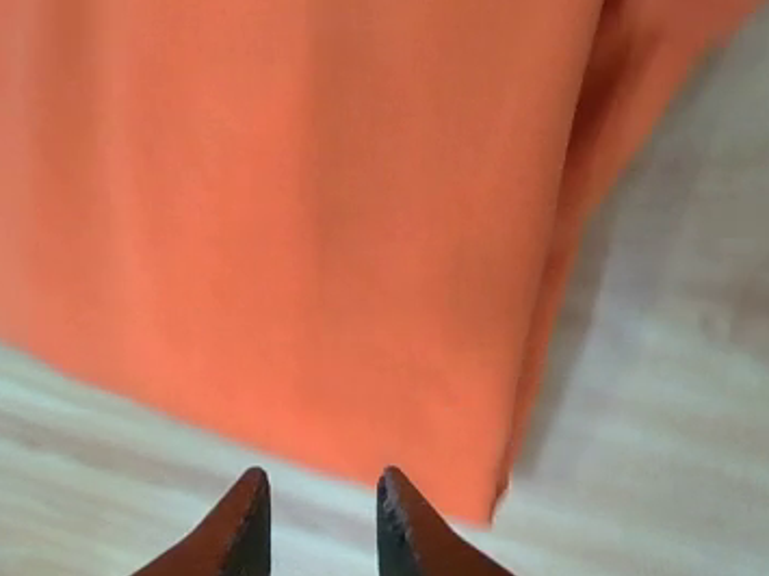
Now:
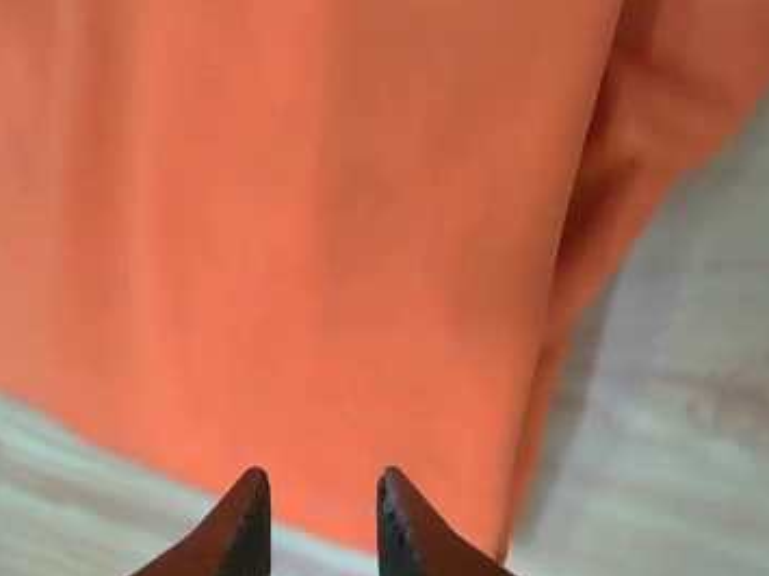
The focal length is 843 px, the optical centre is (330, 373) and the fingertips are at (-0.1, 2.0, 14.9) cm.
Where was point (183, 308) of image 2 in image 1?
[163, 226]
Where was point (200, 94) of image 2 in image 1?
out of view
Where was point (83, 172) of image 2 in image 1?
[53, 77]
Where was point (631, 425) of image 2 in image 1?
[641, 341]
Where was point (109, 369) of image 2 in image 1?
[85, 295]
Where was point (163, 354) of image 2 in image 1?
[143, 276]
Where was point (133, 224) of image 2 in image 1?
[108, 135]
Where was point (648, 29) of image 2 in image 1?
out of view
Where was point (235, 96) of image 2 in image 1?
out of view
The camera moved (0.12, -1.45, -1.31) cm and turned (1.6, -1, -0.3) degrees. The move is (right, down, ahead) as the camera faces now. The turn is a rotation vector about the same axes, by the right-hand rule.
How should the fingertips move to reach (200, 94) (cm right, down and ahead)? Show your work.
Same point in image 1: out of view, so can't triangulate
Depth ≈ 18.4 cm
Right of the camera = (x - centre x) * depth / focal length = (200 - 330) * 18.4 / 843 = -2.8 cm
Down from the camera = (y - centre y) * depth / focal length = (94 - 373) * 18.4 / 843 = -6.1 cm
From the fingertips = (right, down, depth) - fingertips = (-2.8, -6.1, 18.4) - (-0.1, 2.0, 14.9) = (-2.7, -8.1, 3.5) cm
Is that point where the fingertips would close? no
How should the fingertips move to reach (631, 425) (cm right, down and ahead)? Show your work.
Same point in image 1: (641, 341)
Lens distortion: small
Without the rotation = (641, 341) rotated by (-1.6, 1, 0.3) degrees = (658, 366)
Shift in y = 366 - 425 = -59 px
Pixels from centre = 366 - 373 = -7 px
Depth = (focal length * move down - pixels from centre * move ahead) / shift = (843 * (-1.45) - (-7) * (-1.31)) / (-59) = (-1222.35 - 9.17) / (-59) = -1231.52 / (-59) = 20.9 cm
Right of the camera = (x - centre x) * depth / focal length = (631 - 330) * 20.9 / 843 = 7.5 cm
Down from the camera = (y - centre y) * depth / focal length = (425 - 373) * 20.9 / 843 = 1.3 cm
From the fingertips = (right, down, depth) - fingertips = (7.5, 1.3, 20.9) - (-0.1, 2.0, 14.9) = (7.6, -0.7, 6.0) cm
Is that point where the fingertips would close? no
